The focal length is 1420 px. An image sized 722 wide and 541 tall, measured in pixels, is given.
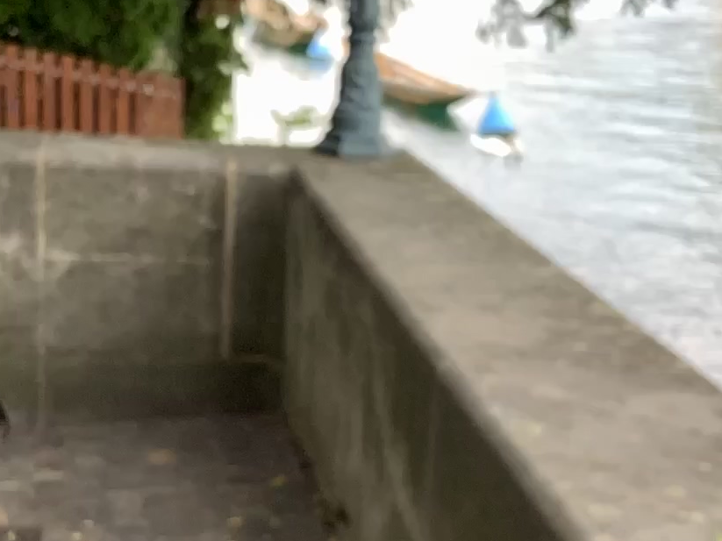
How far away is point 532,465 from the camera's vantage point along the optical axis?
1920 millimetres

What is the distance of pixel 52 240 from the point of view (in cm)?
420

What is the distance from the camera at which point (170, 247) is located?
14.0 feet

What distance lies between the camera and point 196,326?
4.33 m

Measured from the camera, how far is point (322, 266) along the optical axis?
3.58 meters

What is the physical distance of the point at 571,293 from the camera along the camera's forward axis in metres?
2.95

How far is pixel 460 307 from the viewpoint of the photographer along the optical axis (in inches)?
106

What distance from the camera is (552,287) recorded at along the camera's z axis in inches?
118
